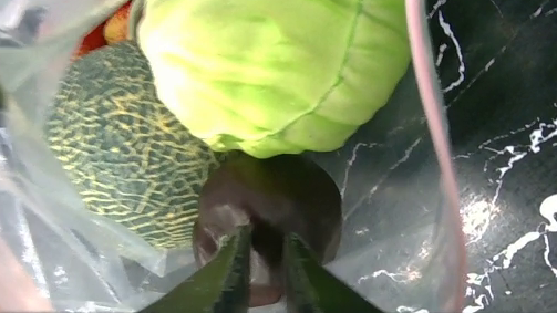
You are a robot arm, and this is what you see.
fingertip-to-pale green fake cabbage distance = 2.7 in
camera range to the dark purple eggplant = 5.9 in
